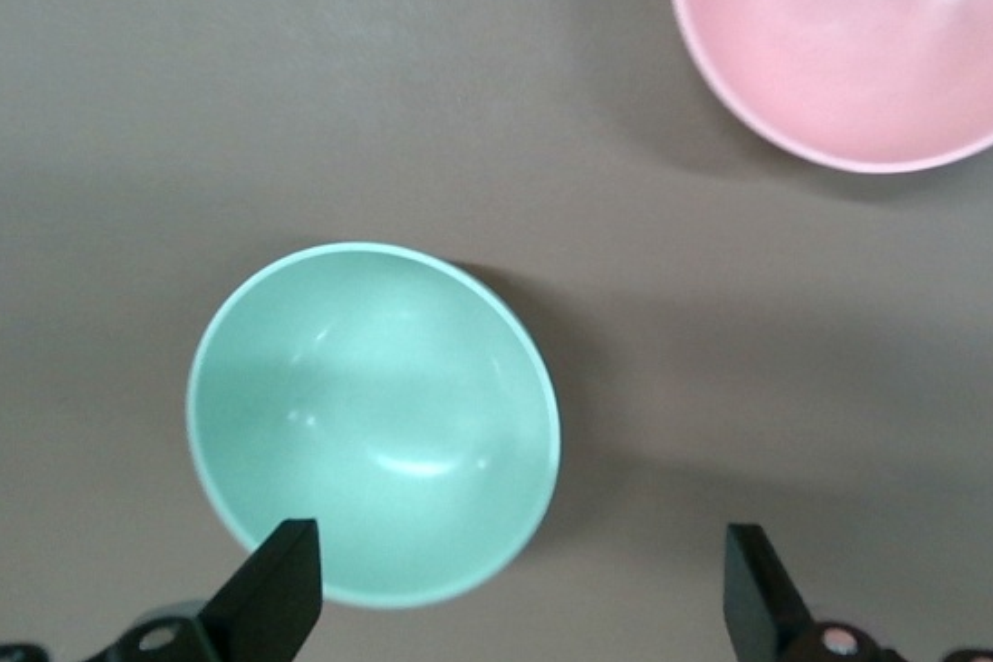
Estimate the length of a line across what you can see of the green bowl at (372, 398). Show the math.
Real size: about 13.5 cm
Opposite edges: (213, 322), (539, 522)
Size in pixels = sqrt((539 - 213)^2 + (522 - 322)^2) = 382 px
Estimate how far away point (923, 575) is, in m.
0.296
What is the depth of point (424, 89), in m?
0.280
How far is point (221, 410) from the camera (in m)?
0.263
